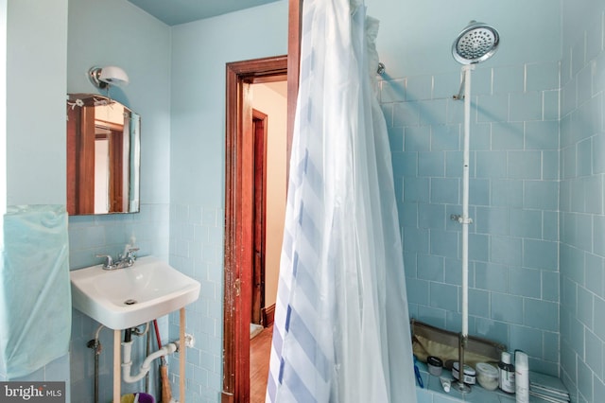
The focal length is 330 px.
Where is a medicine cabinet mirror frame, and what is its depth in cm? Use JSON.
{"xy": [102, 156], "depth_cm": 167.0}
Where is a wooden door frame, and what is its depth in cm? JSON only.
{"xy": [260, 214], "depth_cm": 283.8}
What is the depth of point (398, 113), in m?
1.54
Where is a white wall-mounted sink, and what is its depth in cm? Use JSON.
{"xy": [131, 292], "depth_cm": 166.6}
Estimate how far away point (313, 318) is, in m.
0.80
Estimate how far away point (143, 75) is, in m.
1.88
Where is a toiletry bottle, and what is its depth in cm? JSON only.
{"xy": [506, 374], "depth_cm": 127.2}
